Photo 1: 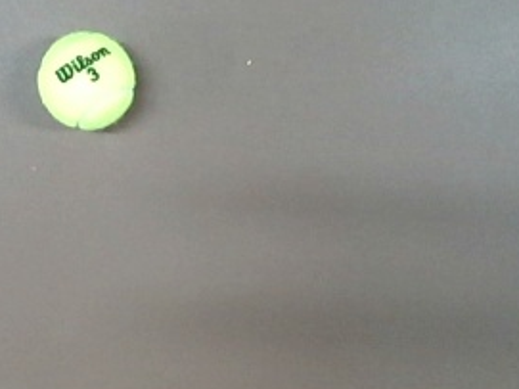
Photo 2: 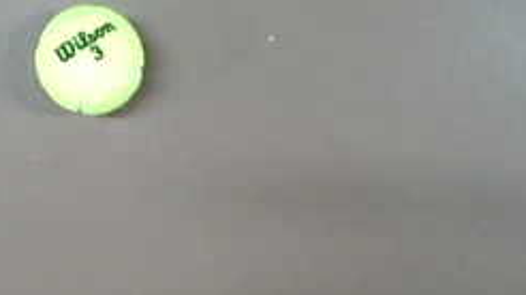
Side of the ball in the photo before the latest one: left.
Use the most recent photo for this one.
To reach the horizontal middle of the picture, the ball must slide right.
